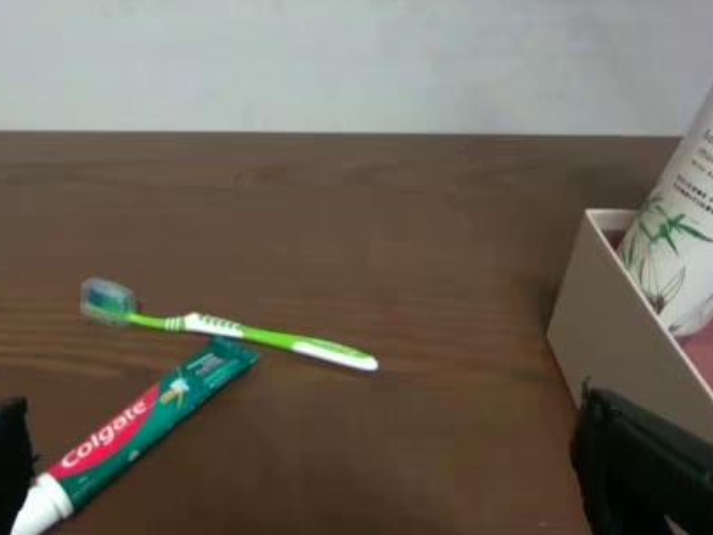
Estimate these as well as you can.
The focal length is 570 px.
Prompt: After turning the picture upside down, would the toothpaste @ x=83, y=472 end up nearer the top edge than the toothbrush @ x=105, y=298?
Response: yes

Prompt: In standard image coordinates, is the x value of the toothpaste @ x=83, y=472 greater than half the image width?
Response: no

